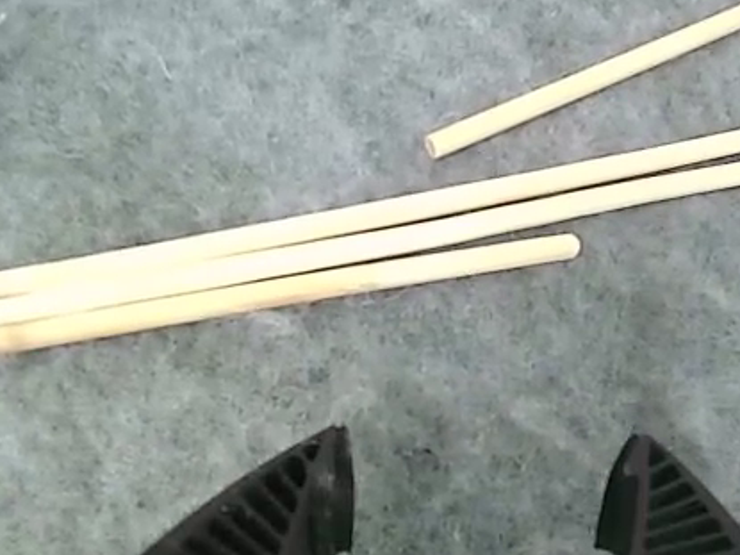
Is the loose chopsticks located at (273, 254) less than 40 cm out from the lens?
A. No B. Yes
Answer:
B
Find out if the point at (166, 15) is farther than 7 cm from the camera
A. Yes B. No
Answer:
A
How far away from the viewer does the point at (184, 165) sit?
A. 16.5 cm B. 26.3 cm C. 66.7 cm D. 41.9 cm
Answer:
A
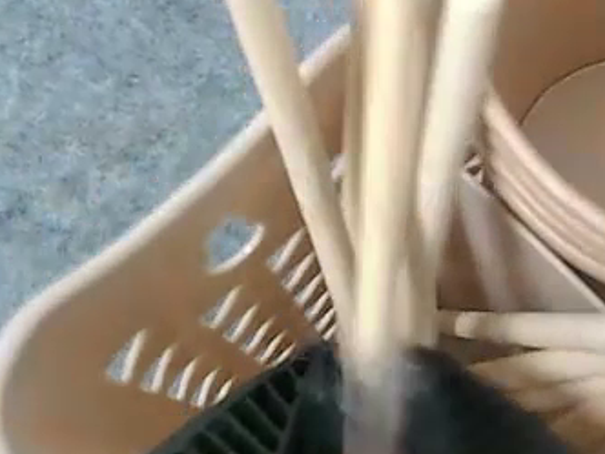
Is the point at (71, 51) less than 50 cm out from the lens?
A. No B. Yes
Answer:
B
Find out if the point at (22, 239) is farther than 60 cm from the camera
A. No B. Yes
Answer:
A
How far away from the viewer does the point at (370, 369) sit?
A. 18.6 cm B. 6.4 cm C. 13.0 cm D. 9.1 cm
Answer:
C
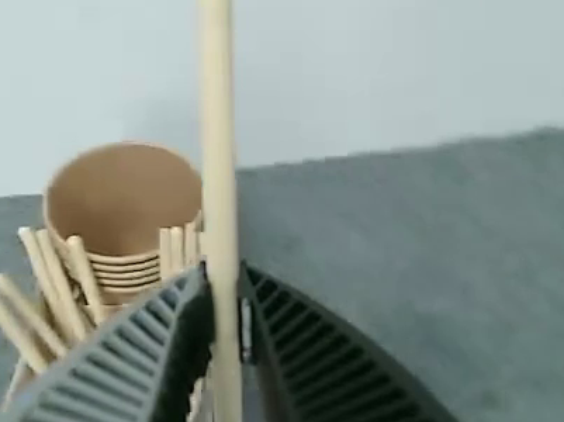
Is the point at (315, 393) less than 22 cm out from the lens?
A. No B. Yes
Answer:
B
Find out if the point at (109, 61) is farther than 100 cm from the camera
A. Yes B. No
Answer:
B
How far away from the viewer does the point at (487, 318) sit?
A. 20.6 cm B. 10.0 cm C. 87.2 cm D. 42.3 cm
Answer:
D
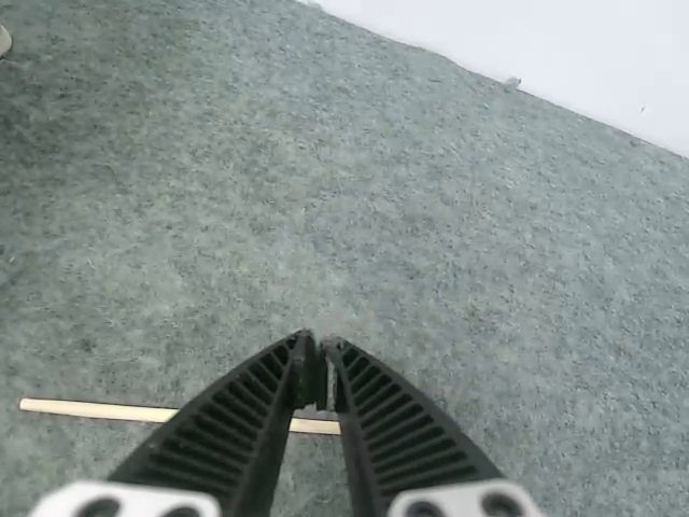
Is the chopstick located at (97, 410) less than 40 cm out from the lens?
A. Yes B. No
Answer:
A
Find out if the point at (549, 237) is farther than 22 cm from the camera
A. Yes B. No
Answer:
A
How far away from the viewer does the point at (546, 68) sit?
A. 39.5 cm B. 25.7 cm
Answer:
A
